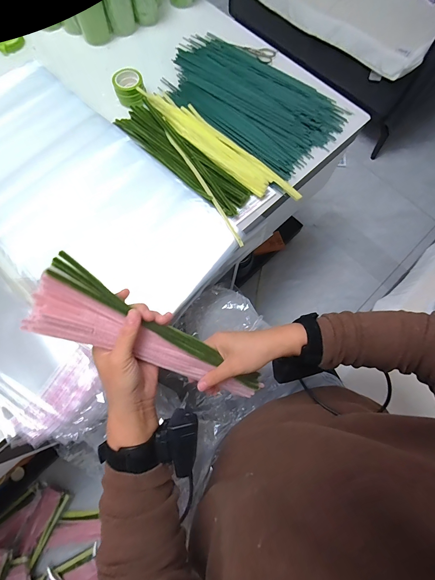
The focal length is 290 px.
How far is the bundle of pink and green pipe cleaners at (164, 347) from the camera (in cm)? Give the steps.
Endpoints: (45, 269), (248, 397)
Physical span: about 28.2 cm
Span in pixels = sqrt((248 - 45)^2 + (397 - 269)^2) = 240 px
Distance = focal length * physical span / span in pixels = 290 * 28.2 / 240 = 34.1 cm
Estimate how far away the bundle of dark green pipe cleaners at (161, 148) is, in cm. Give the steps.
Endpoints: (129, 111), (241, 207)
Physical span: about 27.6 cm
Span in pixels = sqrt((241 - 129)^2 + (207 - 111)^2) = 148 px
Distance = focal length * physical span / span in pixels = 290 * 27.6 / 148 = 54.1 cm
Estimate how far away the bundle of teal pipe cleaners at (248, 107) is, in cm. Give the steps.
Endpoints: (178, 47), (324, 148)
Physical span: about 37.6 cm
Span in pixels = sqrt((324 - 178)^2 + (148 - 47)^2) = 178 px
Distance = focal length * physical span / span in pixels = 290 * 37.6 / 178 = 61.3 cm
